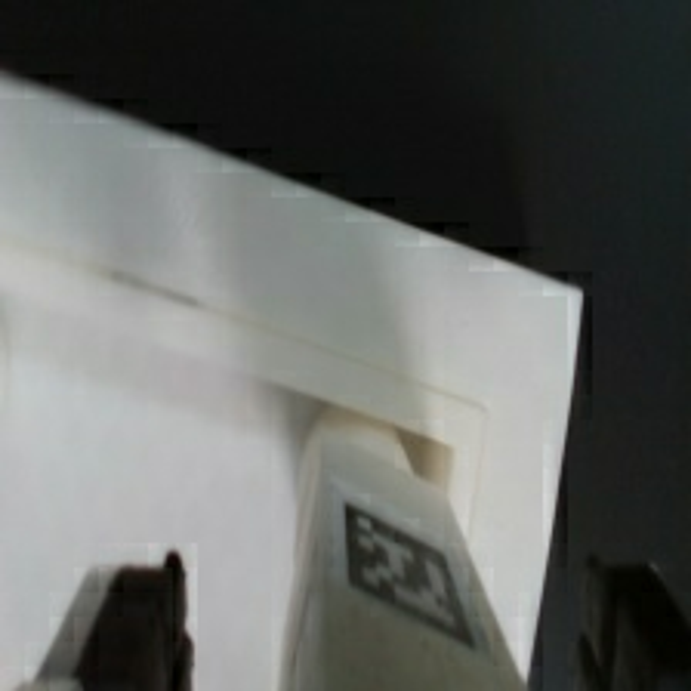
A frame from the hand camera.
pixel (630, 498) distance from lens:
14.8 cm
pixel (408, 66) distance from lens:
13.6 cm
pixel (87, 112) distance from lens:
11.0 cm
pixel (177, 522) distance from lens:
14.0 cm
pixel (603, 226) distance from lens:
14.2 cm
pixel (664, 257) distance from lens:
14.3 cm
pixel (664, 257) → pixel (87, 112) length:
15.5 cm
